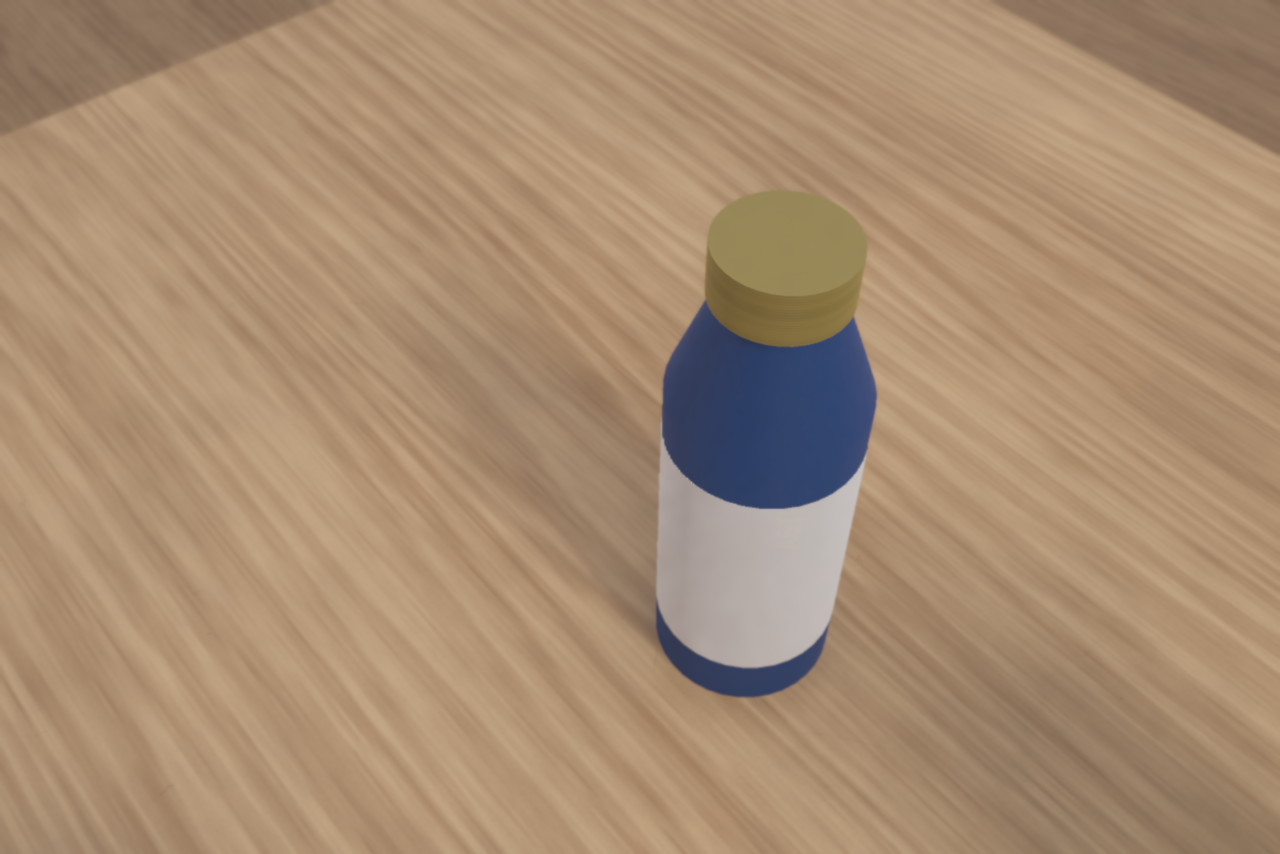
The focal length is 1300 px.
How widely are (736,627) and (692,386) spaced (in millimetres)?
71

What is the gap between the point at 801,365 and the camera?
0.248 meters

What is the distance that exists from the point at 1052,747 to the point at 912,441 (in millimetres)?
101

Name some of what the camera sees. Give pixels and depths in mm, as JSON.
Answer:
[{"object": "bottle", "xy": [763, 445], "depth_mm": 257}]

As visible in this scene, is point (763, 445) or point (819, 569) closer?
point (763, 445)

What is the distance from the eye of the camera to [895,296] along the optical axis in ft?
1.395

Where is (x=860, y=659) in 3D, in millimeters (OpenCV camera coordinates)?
(57, 60, 336)

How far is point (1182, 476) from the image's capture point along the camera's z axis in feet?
1.236

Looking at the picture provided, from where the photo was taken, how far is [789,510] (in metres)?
0.270

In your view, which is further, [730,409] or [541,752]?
[541,752]

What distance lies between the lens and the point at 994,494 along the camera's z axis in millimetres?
372

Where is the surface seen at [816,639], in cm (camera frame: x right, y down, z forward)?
(4.4, 5.3, 32.2)

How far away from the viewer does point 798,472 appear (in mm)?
261

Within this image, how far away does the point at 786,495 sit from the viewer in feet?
0.872

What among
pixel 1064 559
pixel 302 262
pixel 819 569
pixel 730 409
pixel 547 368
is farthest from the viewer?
pixel 302 262

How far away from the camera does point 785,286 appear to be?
0.772 feet

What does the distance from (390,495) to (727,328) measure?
15.6 centimetres

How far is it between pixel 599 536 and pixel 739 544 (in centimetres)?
8.8
